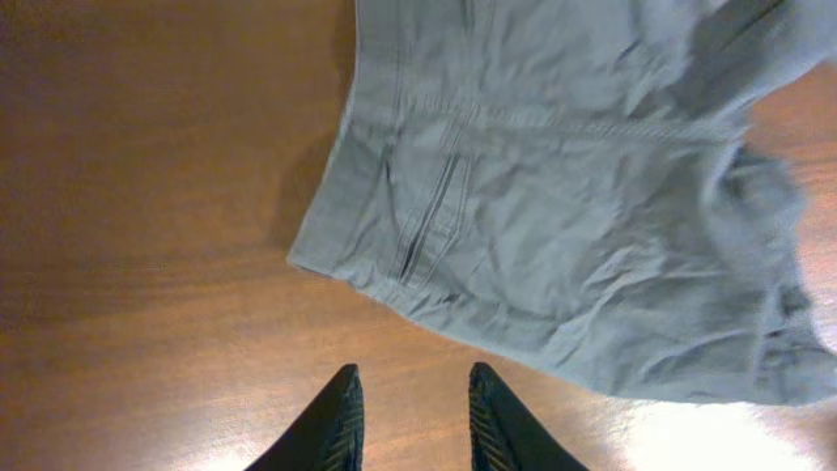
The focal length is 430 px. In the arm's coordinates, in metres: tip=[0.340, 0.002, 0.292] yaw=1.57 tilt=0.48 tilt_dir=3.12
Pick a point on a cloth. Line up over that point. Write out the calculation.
Cloth: pixel (551, 208)
Going straight down, the gripper lands at: (416, 284)
Offset right in the picture ~ 0.116 m
Offset up in the picture ~ 0.066 m
Picture right, in the arm's axes = (cos(yaw), sin(yaw)) = (cos(1.57), sin(1.57)) = (0.001, 1.000)
Picture up, in the arm's axes = (-sin(yaw), cos(yaw)) = (-1.000, 0.001)
Move = offset right * picture right + offset up * picture up = 0.116 * (0.001, 1.000) + 0.066 * (-1.000, 0.001) = (-0.066, 0.116) m
New position = tip + move = (0.340, 0.002) + (-0.066, 0.116) = (0.274, 0.118) m
Distance to move = sqrt((-0.066)**2 + 0.116**2) = 0.133 m
Lined up before the move (within 0.02 m)? 0.133 >= 0.02, so no
